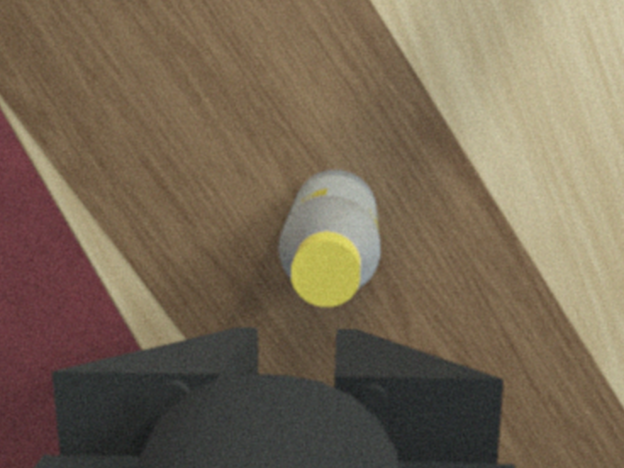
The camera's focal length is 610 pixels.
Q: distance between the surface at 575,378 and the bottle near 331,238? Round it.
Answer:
22 centimeters
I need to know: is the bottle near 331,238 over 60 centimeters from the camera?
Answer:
no
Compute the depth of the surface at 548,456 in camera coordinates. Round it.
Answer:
40 centimeters
